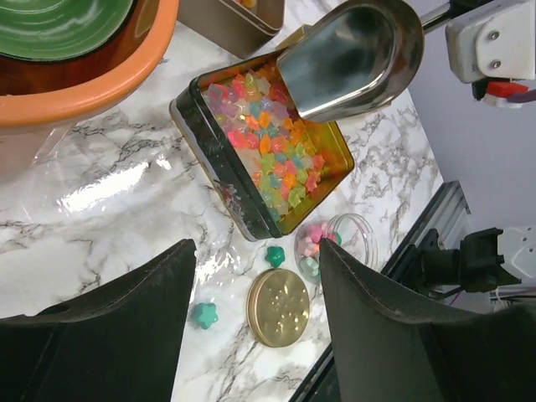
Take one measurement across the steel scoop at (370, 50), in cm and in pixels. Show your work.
Actual size ≈ 15.0 cm
Opposite edges: (289, 91), (421, 25)
Apparent size = sqrt((421 - 289)^2 + (91 - 25)^2) = 148 px
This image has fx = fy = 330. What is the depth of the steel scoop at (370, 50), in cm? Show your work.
Distance from the camera = focal length * actual size / apparent size = 330 * 15.0 / 148 = 33.4 cm
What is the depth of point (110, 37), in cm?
17.0
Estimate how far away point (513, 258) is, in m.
0.47
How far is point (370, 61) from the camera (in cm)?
36.3
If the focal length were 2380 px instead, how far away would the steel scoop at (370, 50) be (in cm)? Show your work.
Distance from the camera = focal length * actual size / apparent size = 2380 * 15.0 / 148 = 241.2 cm
